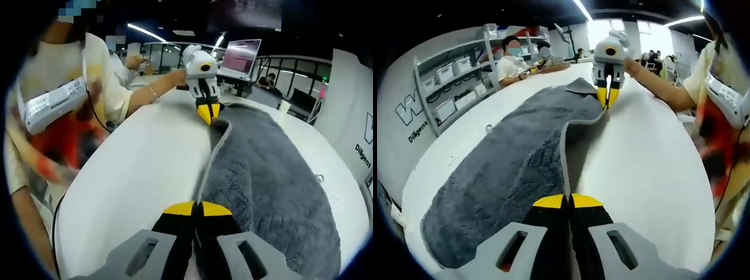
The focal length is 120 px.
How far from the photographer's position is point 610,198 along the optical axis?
12.0cm

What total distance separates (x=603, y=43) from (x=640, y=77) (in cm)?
16.9

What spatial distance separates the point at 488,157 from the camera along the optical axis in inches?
8.41

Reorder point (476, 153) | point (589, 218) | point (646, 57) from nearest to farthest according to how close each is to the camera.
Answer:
point (589, 218) → point (476, 153) → point (646, 57)

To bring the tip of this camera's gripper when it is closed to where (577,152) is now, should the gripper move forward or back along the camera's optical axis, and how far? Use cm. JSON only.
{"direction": "forward", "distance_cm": 6.3}

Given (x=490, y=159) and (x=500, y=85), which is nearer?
(x=490, y=159)

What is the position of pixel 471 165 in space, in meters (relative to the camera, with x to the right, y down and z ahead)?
(-0.204, 0.055, 0.205)

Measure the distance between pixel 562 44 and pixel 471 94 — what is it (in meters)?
4.38

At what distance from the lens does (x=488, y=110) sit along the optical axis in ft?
1.68

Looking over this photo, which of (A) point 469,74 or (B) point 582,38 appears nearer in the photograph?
(A) point 469,74

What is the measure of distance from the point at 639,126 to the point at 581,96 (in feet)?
0.69

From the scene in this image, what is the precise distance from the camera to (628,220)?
97mm

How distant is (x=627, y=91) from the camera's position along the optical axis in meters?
0.36

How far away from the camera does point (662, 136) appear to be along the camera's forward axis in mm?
176

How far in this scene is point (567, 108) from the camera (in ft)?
1.01

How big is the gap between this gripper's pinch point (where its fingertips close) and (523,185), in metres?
0.06

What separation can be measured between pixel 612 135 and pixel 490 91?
2558 millimetres

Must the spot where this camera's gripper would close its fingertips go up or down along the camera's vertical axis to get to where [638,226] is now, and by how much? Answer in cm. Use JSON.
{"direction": "down", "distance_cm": 3.8}

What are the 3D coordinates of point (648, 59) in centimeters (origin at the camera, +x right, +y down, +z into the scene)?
(265.9, -258.6, 266.0)

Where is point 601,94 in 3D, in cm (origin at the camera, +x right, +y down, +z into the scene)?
(7.8, -10.0, 25.0)

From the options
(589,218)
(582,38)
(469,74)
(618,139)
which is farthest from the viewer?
(582,38)

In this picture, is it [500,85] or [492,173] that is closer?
[492,173]

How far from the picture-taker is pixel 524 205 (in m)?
0.13

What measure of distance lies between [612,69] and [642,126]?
0.544 feet

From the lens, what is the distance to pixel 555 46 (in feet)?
13.82

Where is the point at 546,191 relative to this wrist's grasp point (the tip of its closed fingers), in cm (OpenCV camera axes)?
(-2.1, 1.2, 1.6)

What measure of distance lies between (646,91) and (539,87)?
511 millimetres
